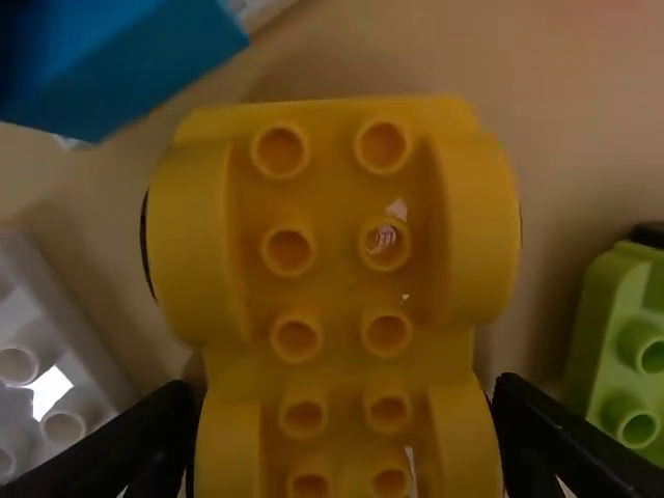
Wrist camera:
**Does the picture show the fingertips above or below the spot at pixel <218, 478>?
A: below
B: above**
B

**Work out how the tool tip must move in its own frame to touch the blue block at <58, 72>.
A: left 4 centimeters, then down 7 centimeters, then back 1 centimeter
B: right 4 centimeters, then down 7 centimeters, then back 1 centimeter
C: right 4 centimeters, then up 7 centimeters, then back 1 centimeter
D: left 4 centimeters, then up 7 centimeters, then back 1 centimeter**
D

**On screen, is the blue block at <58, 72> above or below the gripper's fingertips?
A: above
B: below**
A

